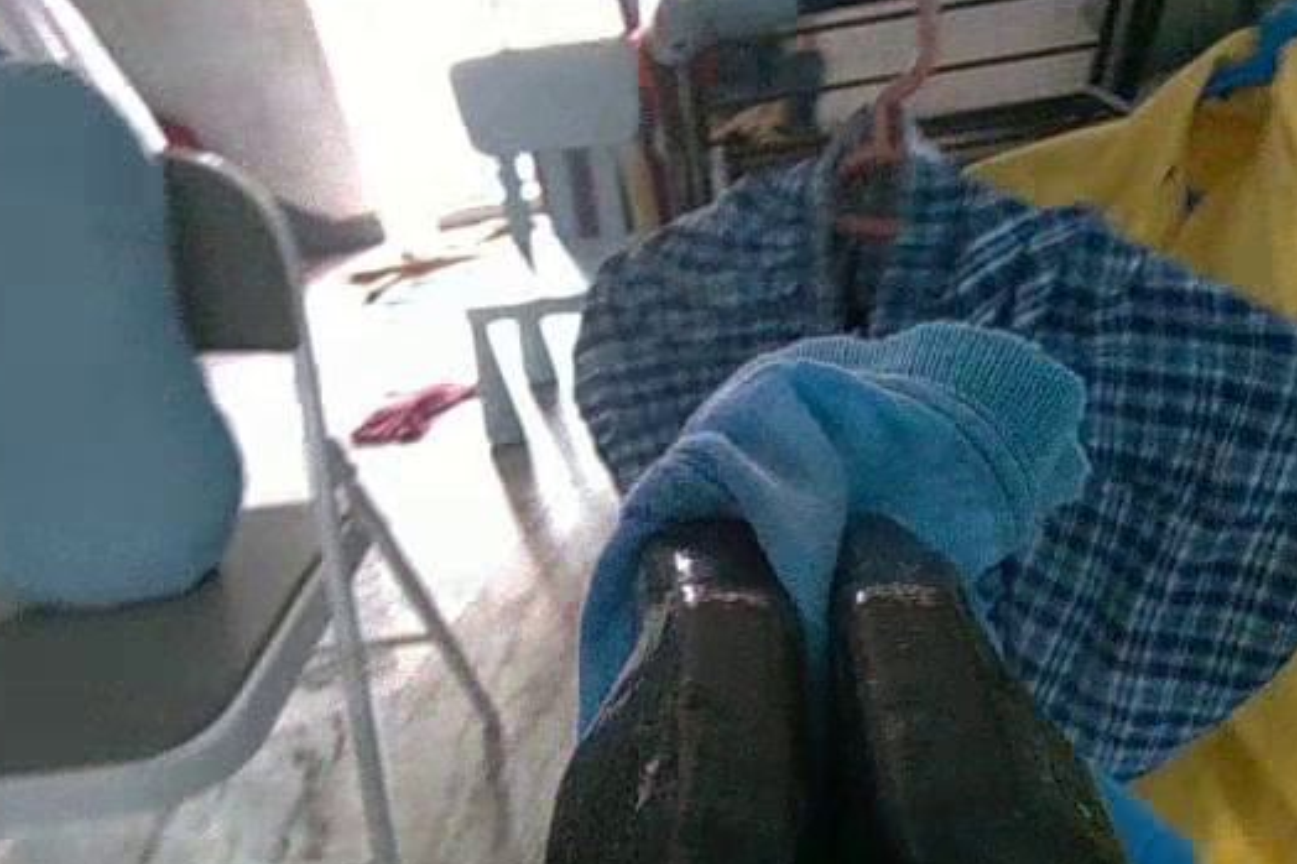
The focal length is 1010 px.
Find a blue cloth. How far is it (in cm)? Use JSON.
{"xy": [77, 506], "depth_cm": 82.8}
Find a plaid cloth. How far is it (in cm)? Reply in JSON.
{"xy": [1258, 446], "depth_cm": 36.6}
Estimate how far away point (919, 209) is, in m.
0.397
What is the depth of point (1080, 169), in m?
0.468
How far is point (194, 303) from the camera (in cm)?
85.1
